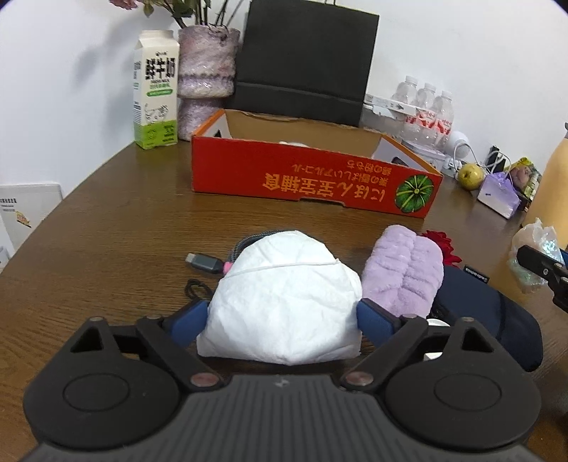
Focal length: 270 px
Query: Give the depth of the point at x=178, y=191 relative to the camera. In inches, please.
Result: Around 12.1 in.
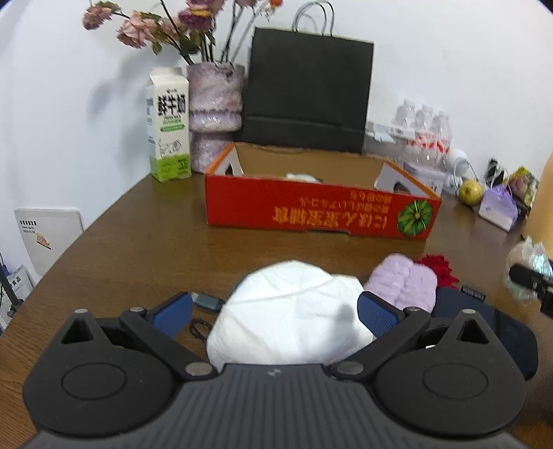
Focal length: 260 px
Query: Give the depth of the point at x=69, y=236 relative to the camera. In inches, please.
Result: Around 27.6 in.
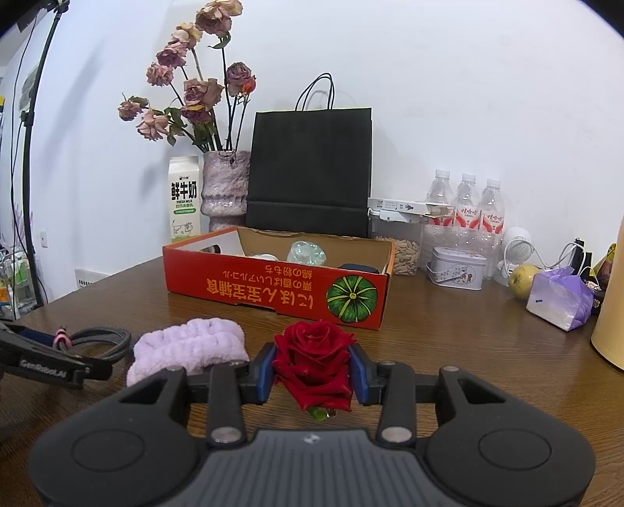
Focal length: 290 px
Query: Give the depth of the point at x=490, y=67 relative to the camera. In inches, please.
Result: Around 17.6 in.
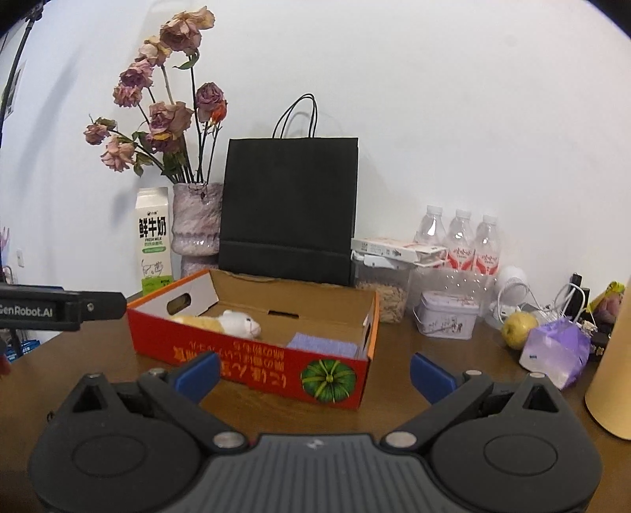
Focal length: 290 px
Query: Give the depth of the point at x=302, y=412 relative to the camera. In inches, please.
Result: Around 11.6 in.
